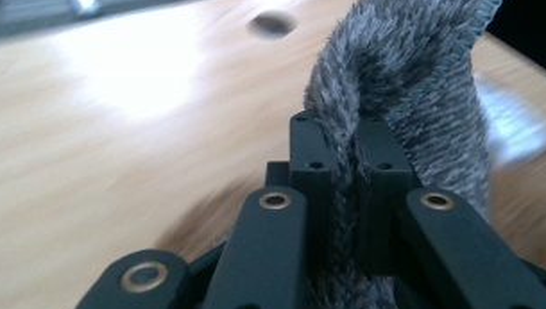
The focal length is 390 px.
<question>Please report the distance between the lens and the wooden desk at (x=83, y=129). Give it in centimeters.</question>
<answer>Close to 33.5 centimeters.</answer>
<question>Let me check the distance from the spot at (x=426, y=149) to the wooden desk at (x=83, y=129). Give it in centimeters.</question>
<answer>About 29.2 centimeters apart.</answer>
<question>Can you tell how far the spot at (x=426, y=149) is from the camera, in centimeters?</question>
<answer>Maybe 13.1 centimeters.</answer>
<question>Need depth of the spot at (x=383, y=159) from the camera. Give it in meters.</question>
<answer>Approximately 0.085 meters.</answer>
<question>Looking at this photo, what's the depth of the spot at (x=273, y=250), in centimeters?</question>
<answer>Roughly 6.4 centimeters from the viewpoint.</answer>
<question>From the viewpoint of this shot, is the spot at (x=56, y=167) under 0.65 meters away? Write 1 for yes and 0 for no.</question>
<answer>1</answer>
